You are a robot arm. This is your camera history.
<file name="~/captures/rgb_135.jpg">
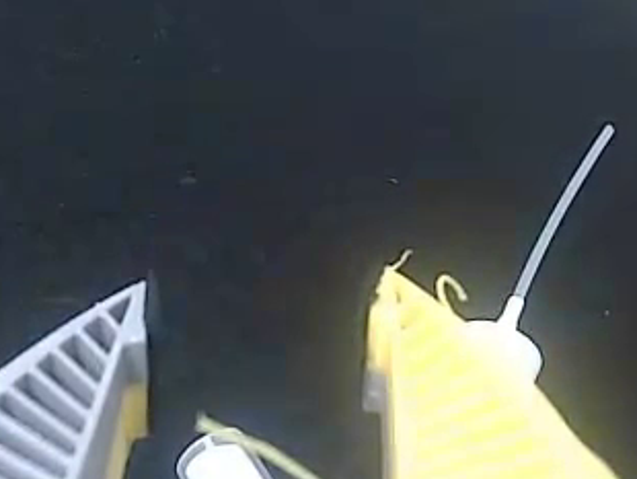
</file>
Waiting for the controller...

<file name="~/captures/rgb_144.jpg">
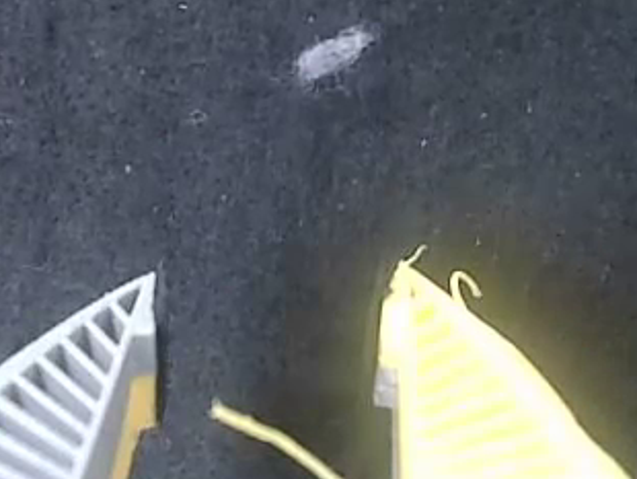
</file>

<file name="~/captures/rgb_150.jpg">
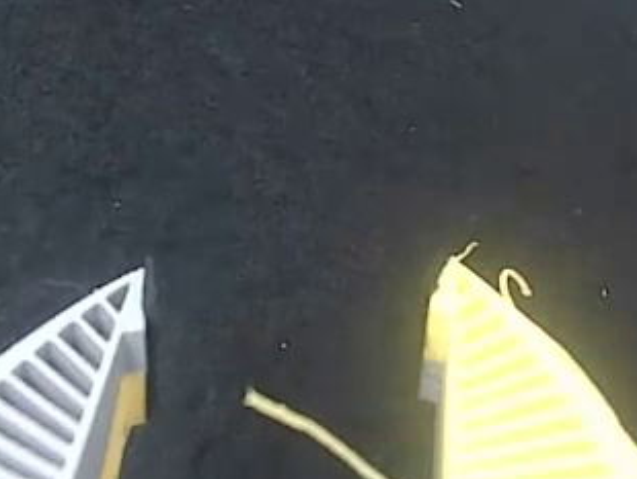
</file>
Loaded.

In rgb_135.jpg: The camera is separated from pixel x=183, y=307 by 28cm.
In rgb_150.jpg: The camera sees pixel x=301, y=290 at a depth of 21cm.
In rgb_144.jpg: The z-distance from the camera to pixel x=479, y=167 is 15cm.
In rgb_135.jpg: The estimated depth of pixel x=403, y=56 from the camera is 39cm.
